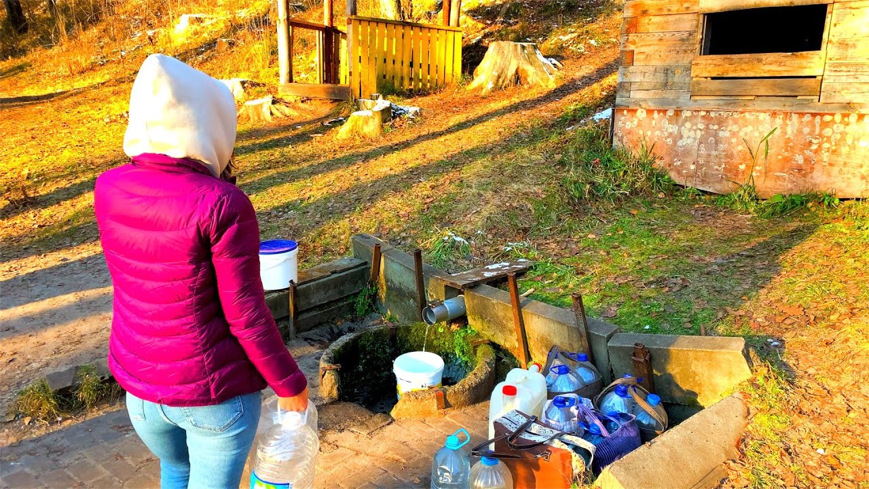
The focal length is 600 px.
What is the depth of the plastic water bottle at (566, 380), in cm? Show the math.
Opposite edges: (549, 384), (584, 384)
Real size: about 20.4 cm
Apparent size = 584 - 549 = 35 px
Distance = focal length * real size / apparent size = 600 * 20.4 / 35 = 349.7 cm
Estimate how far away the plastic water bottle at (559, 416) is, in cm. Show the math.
Opposite edges: (562, 395), (562, 431)
Real size: about 19.3 cm
Apparent size = 431 - 395 = 36 px
Distance = focal length * real size / apparent size = 600 * 19.3 / 36 = 321.7 cm
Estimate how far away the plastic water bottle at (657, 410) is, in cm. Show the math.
Opposite edges: (650, 393), (650, 429)
Real size: about 19.3 cm
Apparent size = 429 - 393 = 36 px
Distance = focal length * real size / apparent size = 600 * 19.3 / 36 = 321.7 cm
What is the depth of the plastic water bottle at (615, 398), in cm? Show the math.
Opposite edges: (599, 404), (634, 404)
Real size: about 19.1 cm
Apparent size = 634 - 599 = 35 px
Distance = focal length * real size / apparent size = 600 * 19.1 / 35 = 327.4 cm
